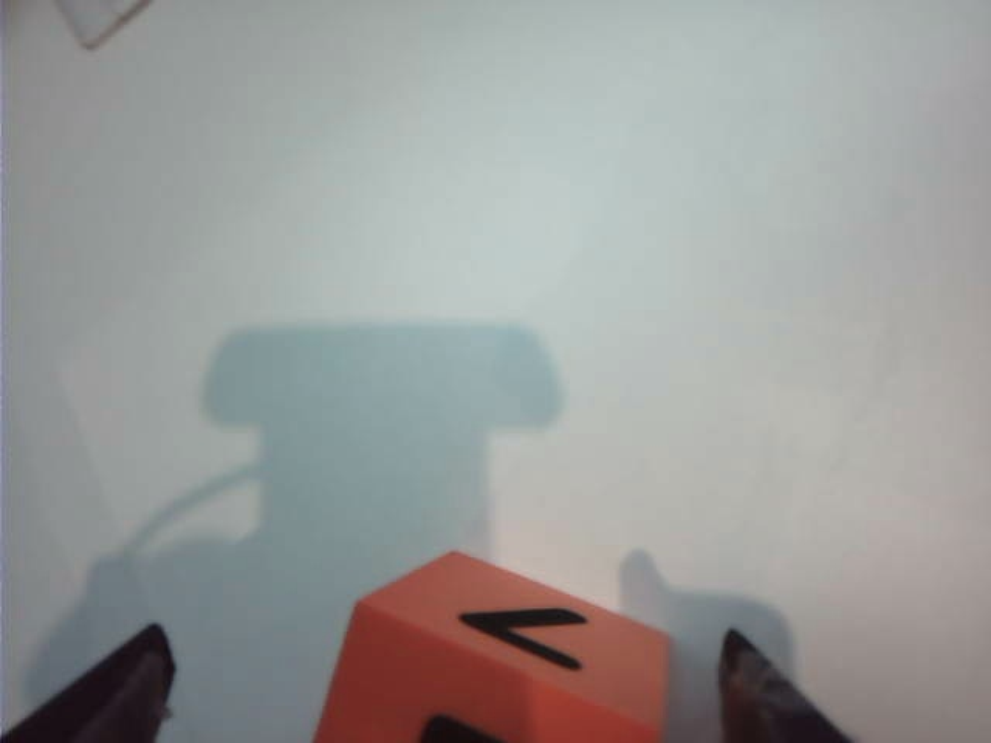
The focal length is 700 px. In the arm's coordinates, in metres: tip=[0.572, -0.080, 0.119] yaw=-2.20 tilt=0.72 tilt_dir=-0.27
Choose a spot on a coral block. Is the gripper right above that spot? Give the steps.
Coral block: at (496, 658)
Going straight down, the gripper lands at: (477, 633)
Gap right in the picture ≈ 0.005 m
Gap up in the picture ≈ -0.003 m
Picture right, in the arm's axes = (cos(yaw), sin(yaw)) = (cos(-2.20), sin(-2.20)) = (-0.589, -0.808)
Picture up, in the arm's axes = (-sin(yaw), cos(yaw)) = (0.808, -0.589)
Move = gap right × picture right + gap up × picture up = 0.005 × (-0.589, -0.808) + (-0.003) × (0.808, -0.589) = (-0.005, -0.002) m
Target = tip + move = (0.572, -0.080) + (-0.005, -0.002) = (0.567, -0.082) m
Length of the move = √((-0.005)² + (-0.002)²) = 0.005 m
Lined up (within 0.02 m)? 0.005 < 0.02, so yes
